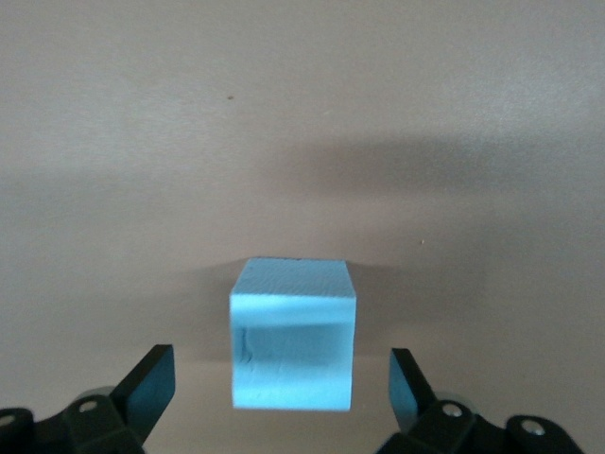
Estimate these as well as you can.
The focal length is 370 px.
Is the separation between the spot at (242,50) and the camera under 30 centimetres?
Yes
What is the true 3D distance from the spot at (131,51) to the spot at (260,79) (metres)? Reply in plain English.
The actual distance between the spot at (131,51) and the spot at (260,79) is close to 0.072 metres.
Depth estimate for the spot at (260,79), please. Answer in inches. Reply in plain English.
The spot at (260,79) is at a depth of 8.0 inches.
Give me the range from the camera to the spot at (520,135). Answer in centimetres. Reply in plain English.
The spot at (520,135) lies at roughly 21.1 centimetres from the camera.
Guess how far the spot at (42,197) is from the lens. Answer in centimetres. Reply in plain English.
The range from the camera to the spot at (42,197) is 21.5 centimetres.
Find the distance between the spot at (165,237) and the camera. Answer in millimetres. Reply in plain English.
The depth of the spot at (165,237) is 221 millimetres.
